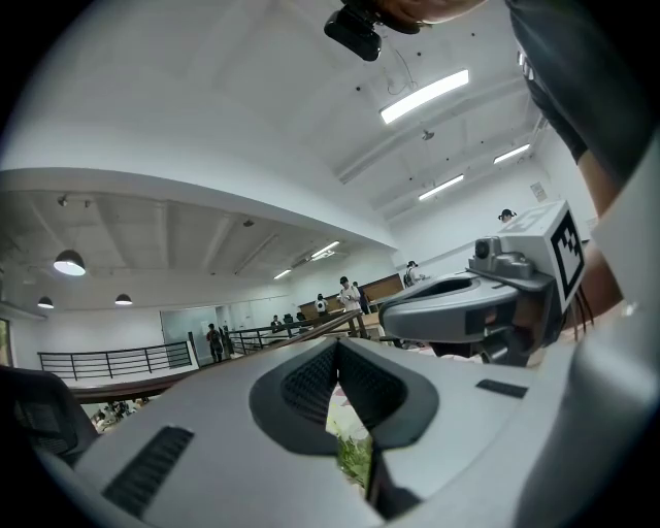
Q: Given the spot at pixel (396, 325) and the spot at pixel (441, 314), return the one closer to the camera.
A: the spot at pixel (441, 314)
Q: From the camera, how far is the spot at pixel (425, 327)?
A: 93 mm
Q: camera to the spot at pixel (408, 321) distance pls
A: 100 mm
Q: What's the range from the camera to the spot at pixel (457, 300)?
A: 85 mm
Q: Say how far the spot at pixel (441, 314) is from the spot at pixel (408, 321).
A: 23 mm
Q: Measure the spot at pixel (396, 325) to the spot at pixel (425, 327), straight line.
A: 21 mm
